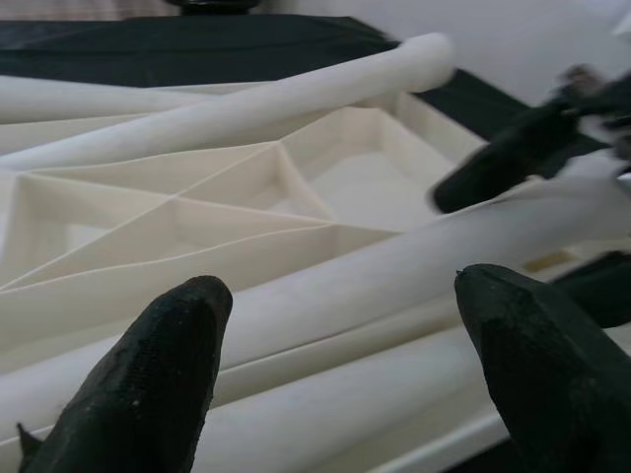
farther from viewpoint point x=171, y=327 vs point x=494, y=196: point x=494, y=196
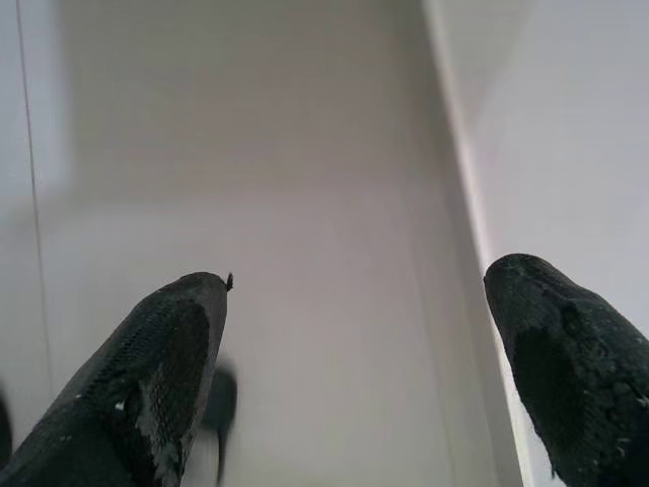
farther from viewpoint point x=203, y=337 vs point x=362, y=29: point x=362, y=29
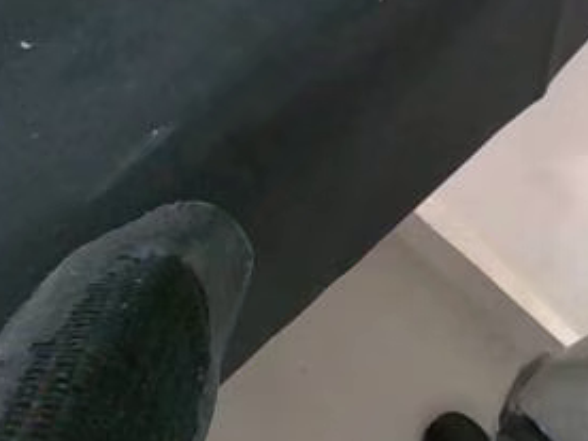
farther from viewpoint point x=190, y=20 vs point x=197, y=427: point x=190, y=20
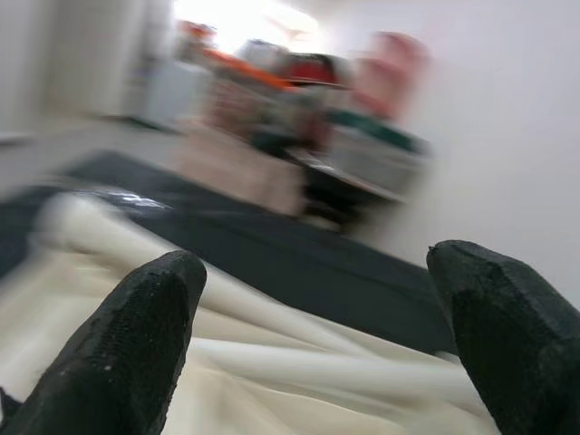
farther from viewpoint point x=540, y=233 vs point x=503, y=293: point x=540, y=233
